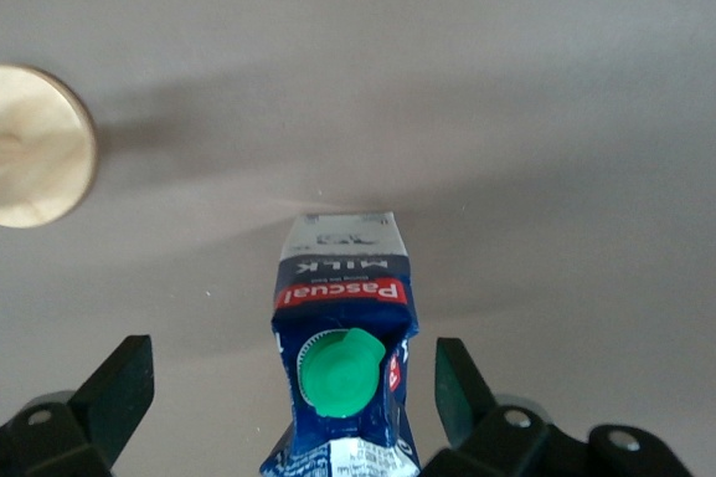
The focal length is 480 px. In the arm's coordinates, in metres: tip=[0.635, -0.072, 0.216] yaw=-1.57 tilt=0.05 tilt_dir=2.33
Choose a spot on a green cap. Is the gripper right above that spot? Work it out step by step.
Green cap: pixel (340, 365)
Spot straight below the gripper: (298, 343)
Gap right in the image ≈ 0.015 m
Gap up in the image ≈ -0.006 m
Image right, in the arm's axes = (cos(yaw), sin(yaw)) = (cos(-1.57), sin(-1.57)) = (0.001, -1.000)
Image up, in the arm's axes = (-sin(yaw), cos(yaw)) = (1.000, 0.001)
Move = gap right · image right + gap up · image up = 0.015 · (0.001, -1.000) + (-0.006) · (1.000, 0.001) = (-0.006, -0.015) m
New position = tip + move = (0.635, -0.072) + (-0.006, -0.015) = (0.629, -0.087) m
Distance to move = √((-0.006)² + (-0.015)²) = 0.016 m
Lined up (within 0.02 m)? 0.016 < 0.02, so yes
